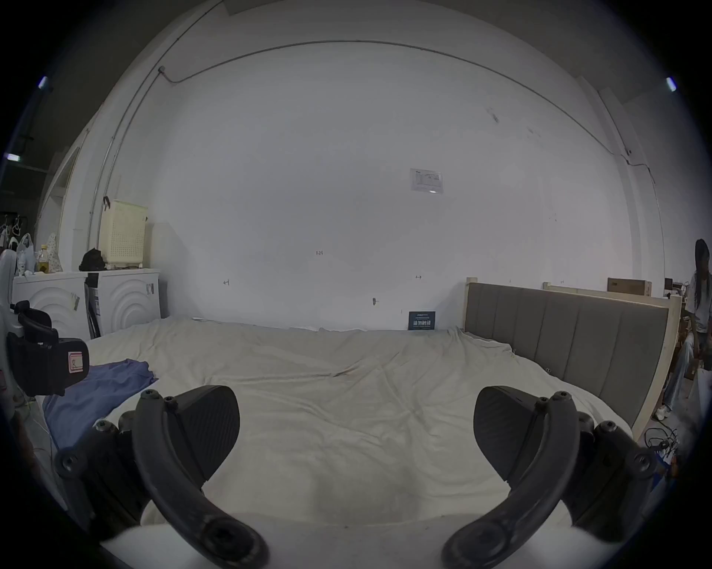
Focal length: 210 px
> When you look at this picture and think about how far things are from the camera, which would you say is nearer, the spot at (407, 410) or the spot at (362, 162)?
The spot at (407, 410)
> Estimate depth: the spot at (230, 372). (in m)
0.57 m
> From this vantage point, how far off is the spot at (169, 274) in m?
1.23 m
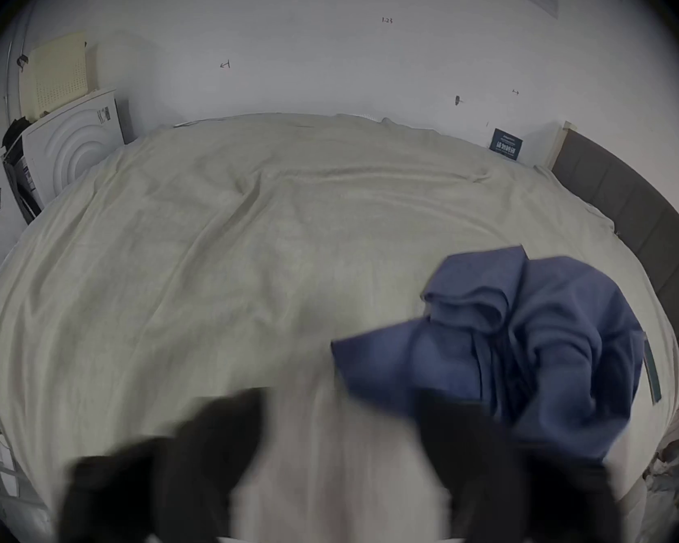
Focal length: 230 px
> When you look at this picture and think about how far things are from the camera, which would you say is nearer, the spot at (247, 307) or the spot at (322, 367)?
The spot at (322, 367)
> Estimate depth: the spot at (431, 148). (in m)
0.52 m
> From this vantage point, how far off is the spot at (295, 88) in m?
0.75 m
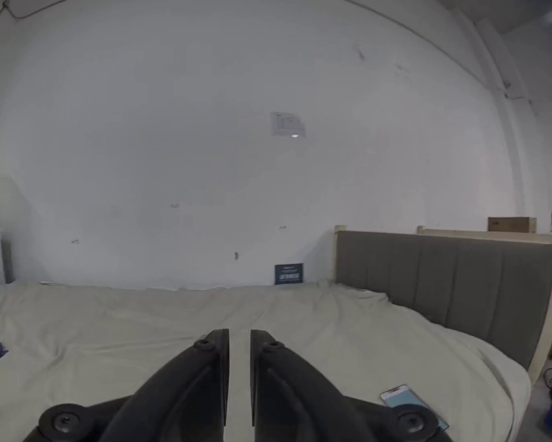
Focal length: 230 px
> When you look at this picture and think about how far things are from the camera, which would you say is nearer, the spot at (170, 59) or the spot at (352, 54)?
The spot at (170, 59)
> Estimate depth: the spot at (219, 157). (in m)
1.23 m
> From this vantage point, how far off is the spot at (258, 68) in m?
1.31 m
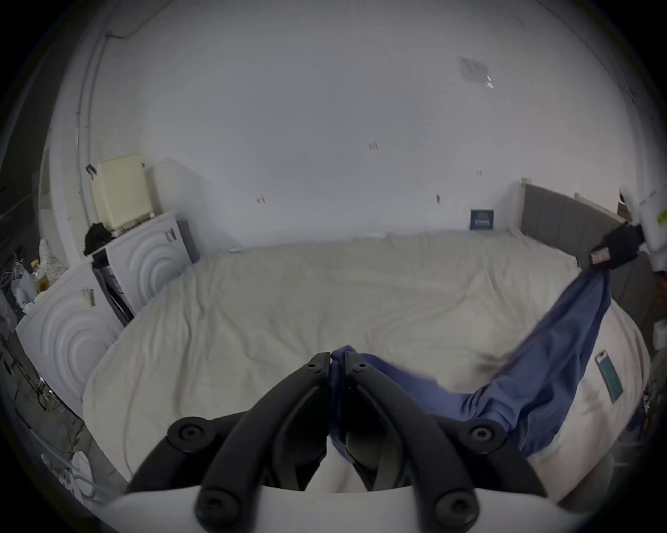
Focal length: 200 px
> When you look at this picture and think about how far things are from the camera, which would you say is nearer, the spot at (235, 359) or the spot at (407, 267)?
The spot at (235, 359)
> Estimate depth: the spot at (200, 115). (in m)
0.78 m
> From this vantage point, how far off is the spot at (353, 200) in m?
1.00 m
